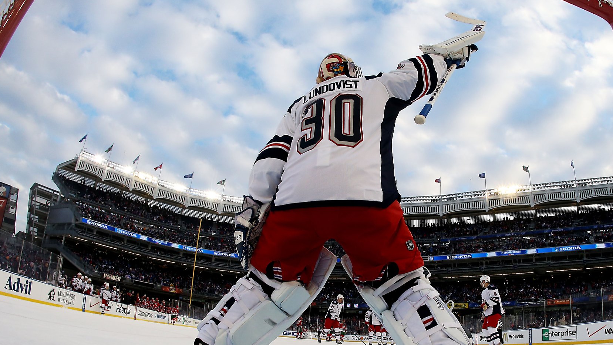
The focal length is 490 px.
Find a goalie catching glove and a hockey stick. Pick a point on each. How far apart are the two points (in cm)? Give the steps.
Goalie catching glove: pixel (249, 227), depth ≈ 259.4 cm
Hockey stick: pixel (449, 52), depth ≈ 281.5 cm
Gap in the image plane ≈ 150.4 cm
Depth gap = 281.5 - 259.4 = 22.1 cm
Distance = √(gap in the image plane² + depth gap²) = √(150.4² + 22.1²) = 152.0 cm
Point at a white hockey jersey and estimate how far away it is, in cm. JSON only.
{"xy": [341, 139], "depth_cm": 237.5}
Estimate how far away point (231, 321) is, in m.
2.505
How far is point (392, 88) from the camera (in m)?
2.616
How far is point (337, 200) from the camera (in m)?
2.237
